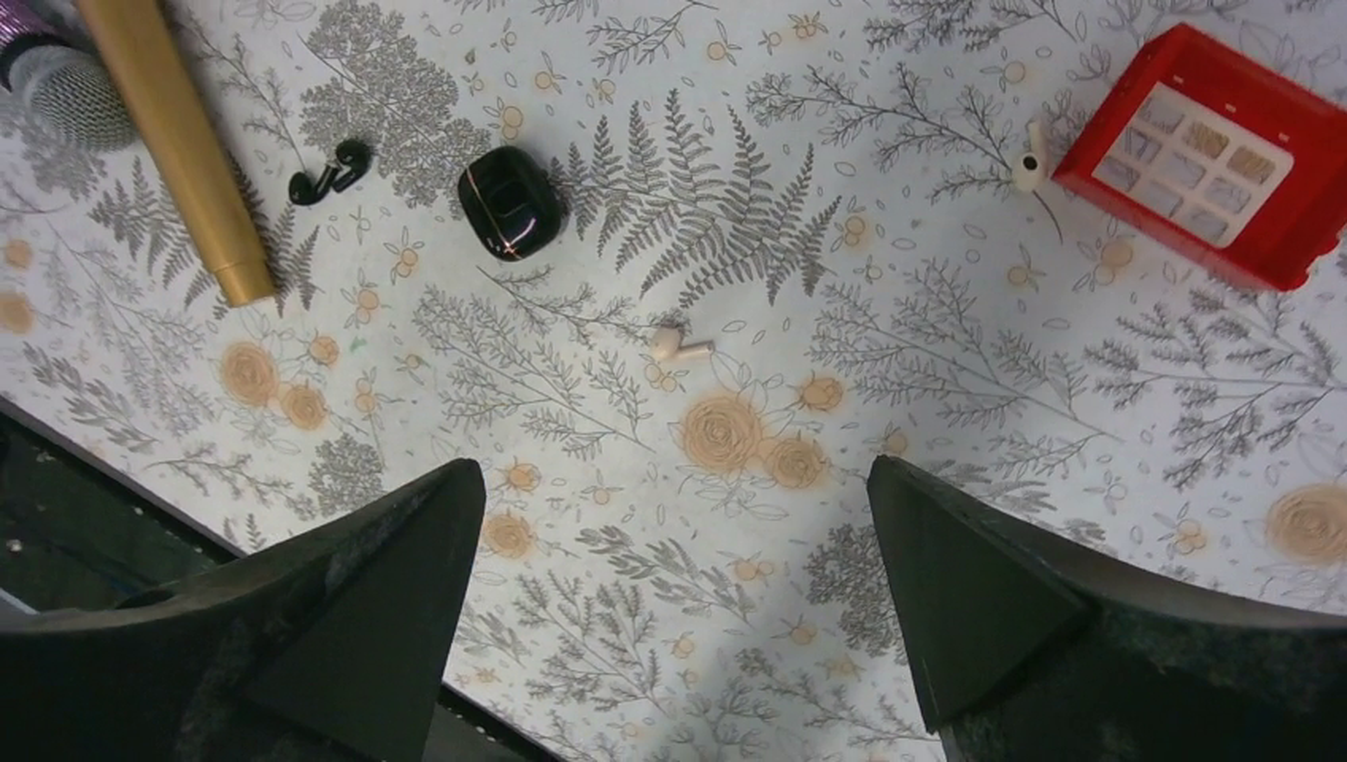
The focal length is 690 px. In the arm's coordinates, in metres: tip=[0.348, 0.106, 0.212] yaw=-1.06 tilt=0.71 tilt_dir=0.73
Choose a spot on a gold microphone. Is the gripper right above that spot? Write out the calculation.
Gold microphone: at (146, 46)
Spot straight below the gripper: (759, 351)
Offset right in the image ≈ -0.314 m
Offset up in the image ≈ 0.159 m
Image right, in the arm's axes = (cos(yaw), sin(yaw)) = (cos(-1.06), sin(-1.06)) = (0.489, -0.872)
Image up, in the arm's axes = (-sin(yaw), cos(yaw)) = (0.872, 0.489)
Move = offset right × image right + offset up × image up = -0.314 × (0.489, -0.872) + 0.159 × (0.872, 0.489) = (-0.015, 0.352) m
New position = tip + move = (0.348, 0.106) + (-0.015, 0.352) = (0.333, 0.458) m
Length of the move = √((-0.015)² + 0.352²) = 0.352 m
Lined up (within 0.02 m)? 0.352 ≥ 0.02, so no
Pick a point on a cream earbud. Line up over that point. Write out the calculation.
Cream earbud: at (1031, 165)
Spot straight below the gripper: (759, 351)
Offset right in the image ≈ 0.122 m
Offset up in the image ≈ 0.086 m
Image right, in the arm's axes = (cos(yaw), sin(yaw)) = (cos(-1.06), sin(-1.06)) = (0.489, -0.872)
Image up, in the arm's axes = (-sin(yaw), cos(yaw)) = (0.872, 0.489)
Move = offset right × image right + offset up × image up = 0.122 × (0.489, -0.872) + 0.086 × (0.872, 0.489) = (0.135, -0.064) m
New position = tip + move = (0.348, 0.106) + (0.135, -0.064) = (0.483, 0.042) m
Length of the move = √(0.135² + (-0.064)²) = 0.149 m
Lined up to begin with (within 0.02 m)? 0.149 ≥ 0.02, so no
